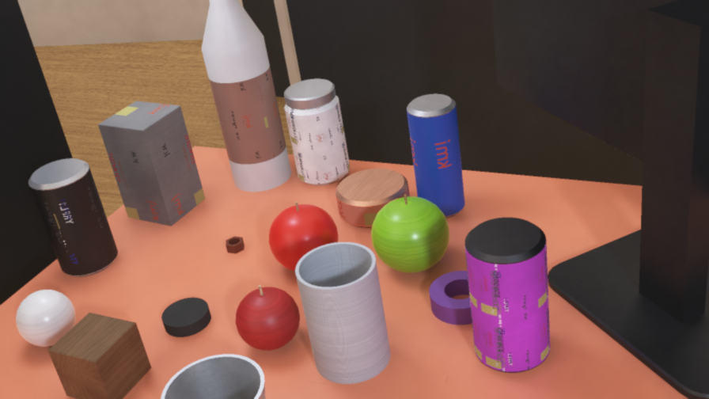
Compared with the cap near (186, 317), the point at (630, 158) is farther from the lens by 470 millimetres.
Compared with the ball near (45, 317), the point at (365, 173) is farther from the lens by 179 millimetres.
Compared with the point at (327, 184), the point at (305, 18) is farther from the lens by 368 millimetres.
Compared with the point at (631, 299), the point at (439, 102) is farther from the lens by 135 millimetres.
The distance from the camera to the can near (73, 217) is 924 millimetres.
